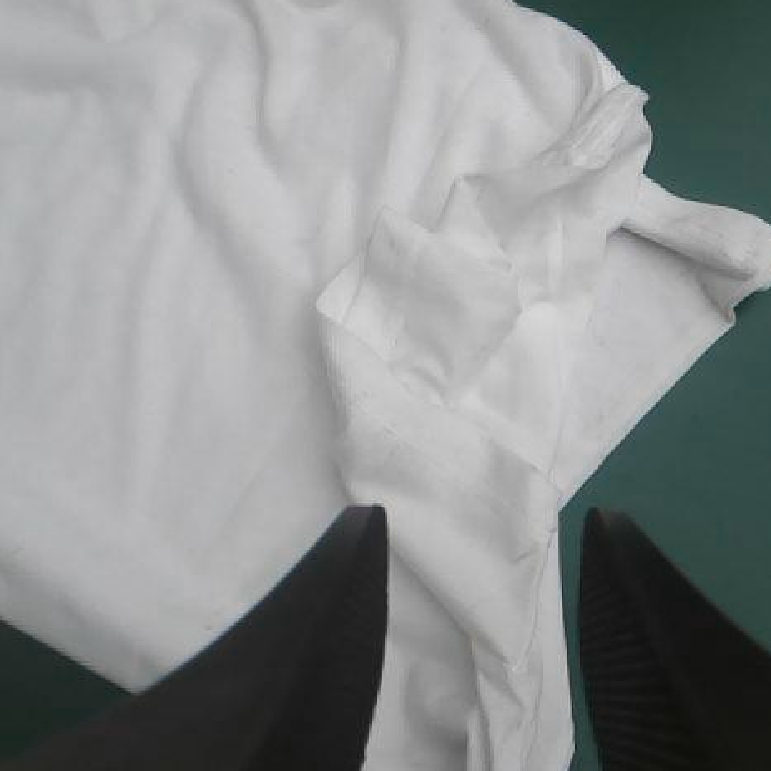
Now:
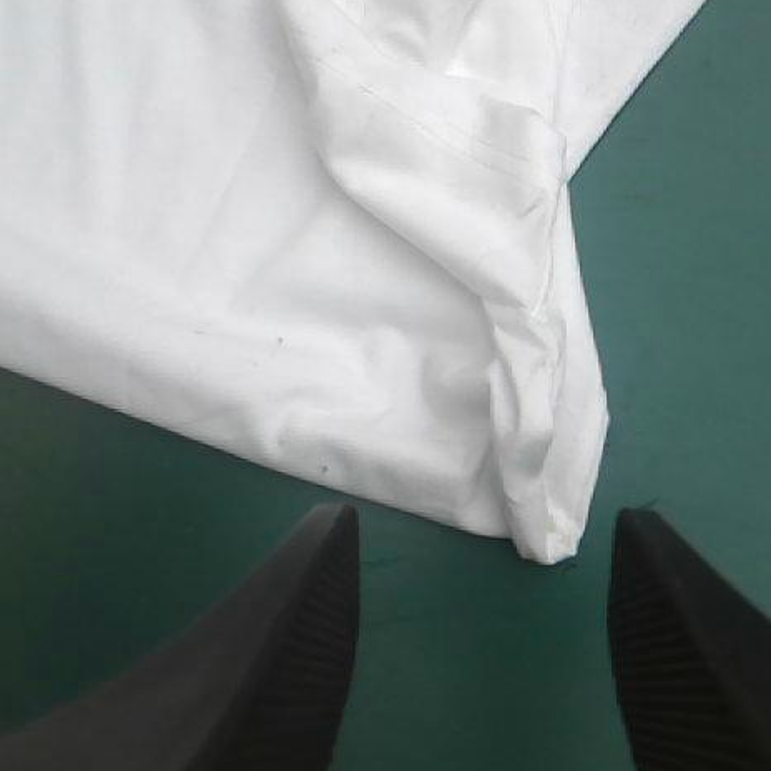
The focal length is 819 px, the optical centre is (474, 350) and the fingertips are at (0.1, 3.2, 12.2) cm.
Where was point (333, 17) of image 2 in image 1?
[369, 364]
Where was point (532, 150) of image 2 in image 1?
[530, 505]
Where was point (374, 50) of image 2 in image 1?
[400, 386]
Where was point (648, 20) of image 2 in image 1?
[646, 371]
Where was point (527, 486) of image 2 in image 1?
out of view
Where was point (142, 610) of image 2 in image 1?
out of view
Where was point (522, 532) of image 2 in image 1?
out of view
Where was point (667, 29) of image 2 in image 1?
[661, 382]
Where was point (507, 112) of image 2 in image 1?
[512, 462]
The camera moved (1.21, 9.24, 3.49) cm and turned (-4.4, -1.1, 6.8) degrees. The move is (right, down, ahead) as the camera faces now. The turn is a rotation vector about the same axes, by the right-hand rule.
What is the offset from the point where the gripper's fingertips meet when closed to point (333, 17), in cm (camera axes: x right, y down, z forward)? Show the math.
In image 1: (369, 364)
Lens distortion: small
Corrected for the turn = (369, 364) rotated by (4.4, 1.1, -6.8) degrees = (383, 313)
Shift in y = 313 - 17 = 296 px
Pixels from centre = 313 - 350 = -37 px
Depth = (focal length * move down - pixels from centre * move ahead) / shift = (819 * 9.24 - (-37) * 3.49) / 296 = (7567.56 - (-129.13)) / 296 = 7696.69 / 296 = 26.0 cm
Right of the camera = (x - centre x) * depth / focal length = (333 - 474) * 26.0 / 819 = -4.5 cm
Down from the camera = (y - centre y) * depth / focal length = (17 - 350) * 26.0 / 819 = -10.6 cm
From the fingertips = (right, down, depth) - fingertips = (-4.5, -10.6, 26.0) - (0.1, 3.2, 12.2) = (-4.6, -13.8, 13.8) cm
If I closed now, would that point be between the fingertips? no
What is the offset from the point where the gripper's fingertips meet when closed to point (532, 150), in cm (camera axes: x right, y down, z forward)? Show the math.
In image 1: (530, 505)
Lens distortion: small
Corrected for the turn = (530, 505) rotated by (4.4, 1.1, -6.8) degrees = (559, 432)
Shift in y = 432 - 150 = 282 px
Pixels from centre = 432 - 350 = 82 px
Depth = (focal length * move down - pixels from centre * move ahead) / shift = (819 * 9.24 - 82 * 3.49) / 282 = (7567.56 - 286.18) / 282 = 7281.38 / 282 = 25.8 cm
Right of the camera = (x - centre x) * depth / focal length = (532 - 474) * 25.8 / 819 = 1.8 cm
Down from the camera = (y - centre y) * depth / focal length = (150 - 350) * 25.8 / 819 = -6.3 cm
From the fingertips = (right, down, depth) - fingertips = (1.8, -6.3, 25.8) - (0.1, 3.2, 12.2) = (1.7, -9.5, 13.6) cm
If I closed now, would that point be between the fingertips? no
